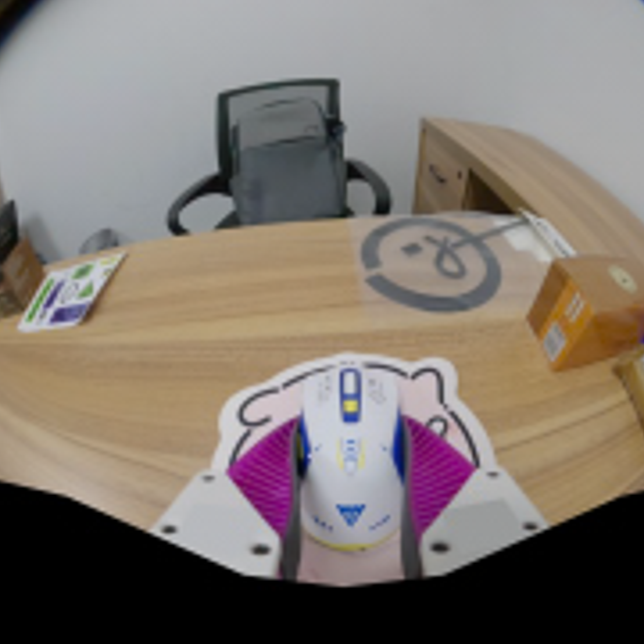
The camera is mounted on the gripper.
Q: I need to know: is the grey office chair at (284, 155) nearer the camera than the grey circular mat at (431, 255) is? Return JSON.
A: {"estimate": false}
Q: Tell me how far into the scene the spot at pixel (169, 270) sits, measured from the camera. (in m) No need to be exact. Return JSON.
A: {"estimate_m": 0.35}
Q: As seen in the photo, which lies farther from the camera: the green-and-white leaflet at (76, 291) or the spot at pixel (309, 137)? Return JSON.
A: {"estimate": "spot at pixel (309, 137)"}
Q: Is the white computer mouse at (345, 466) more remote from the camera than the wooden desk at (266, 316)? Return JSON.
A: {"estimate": false}
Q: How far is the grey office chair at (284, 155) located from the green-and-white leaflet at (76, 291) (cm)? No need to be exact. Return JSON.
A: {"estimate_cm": 69}
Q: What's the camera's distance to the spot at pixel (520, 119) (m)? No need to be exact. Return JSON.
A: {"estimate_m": 0.91}
